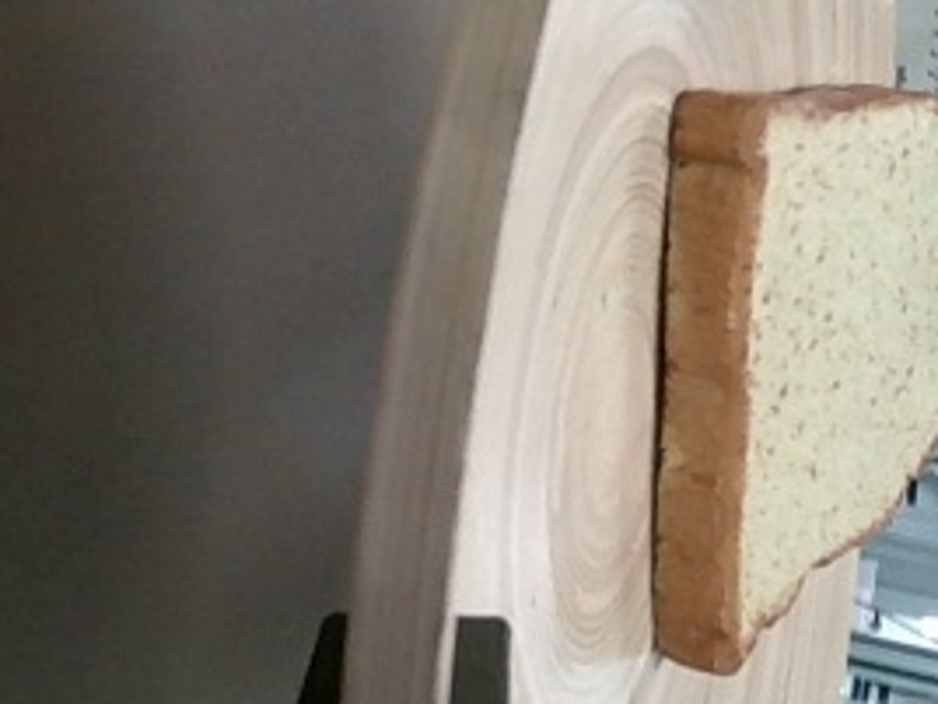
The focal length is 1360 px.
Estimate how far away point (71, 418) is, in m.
0.267
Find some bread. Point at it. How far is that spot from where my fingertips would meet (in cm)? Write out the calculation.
Where the fingertips would meet: at (412, 696), depth ≈ 16.4 cm
Bread: at (817, 204), depth ≈ 24.2 cm
Ahead = object depth - fingertip depth = 24.2 - 16.4 = 7.8 cm
Right of the fingertips ≈ 6.7 cm
Down from the fingertips ≈ -5.8 cm
Distance = √(ahead² + right² + down²) = √(7.8² + 6.7² + (-5.8)²) = 11.8 cm
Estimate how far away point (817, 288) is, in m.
0.247
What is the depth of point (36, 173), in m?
0.247
